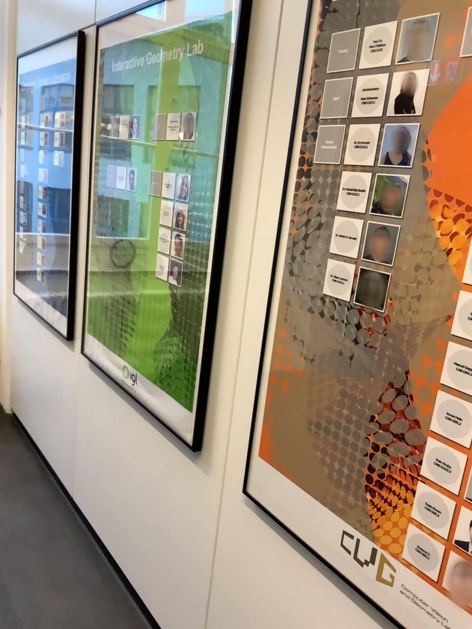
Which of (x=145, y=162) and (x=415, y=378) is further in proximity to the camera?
(x=145, y=162)

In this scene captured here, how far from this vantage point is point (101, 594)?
2.05m

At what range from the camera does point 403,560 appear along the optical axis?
98 cm

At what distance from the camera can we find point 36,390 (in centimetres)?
294

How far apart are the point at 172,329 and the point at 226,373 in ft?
0.91

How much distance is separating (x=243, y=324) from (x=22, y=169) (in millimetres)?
2050

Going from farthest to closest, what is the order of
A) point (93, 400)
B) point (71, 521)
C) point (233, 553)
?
point (71, 521) → point (93, 400) → point (233, 553)

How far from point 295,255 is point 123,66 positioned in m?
1.09

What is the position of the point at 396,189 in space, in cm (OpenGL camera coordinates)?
(29, 22, -96)

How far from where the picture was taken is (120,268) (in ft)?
6.27

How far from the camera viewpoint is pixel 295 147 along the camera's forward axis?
1161mm

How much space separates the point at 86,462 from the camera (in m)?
2.38

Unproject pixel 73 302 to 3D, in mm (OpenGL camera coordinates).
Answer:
(-702, 23, -2285)

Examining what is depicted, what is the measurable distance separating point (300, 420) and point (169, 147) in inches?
35.9

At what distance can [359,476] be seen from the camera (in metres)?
1.06

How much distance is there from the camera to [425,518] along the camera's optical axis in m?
0.94

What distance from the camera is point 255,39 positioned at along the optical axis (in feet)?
4.20

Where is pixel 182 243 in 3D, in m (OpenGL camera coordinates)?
(-0.16, 0.19, -1.57)

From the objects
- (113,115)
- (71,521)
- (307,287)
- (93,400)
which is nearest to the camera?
(307,287)

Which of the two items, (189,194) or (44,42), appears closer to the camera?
(189,194)

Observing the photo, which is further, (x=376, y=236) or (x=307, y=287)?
(x=307, y=287)

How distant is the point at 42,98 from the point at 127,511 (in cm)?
192

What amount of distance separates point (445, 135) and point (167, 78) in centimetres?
99
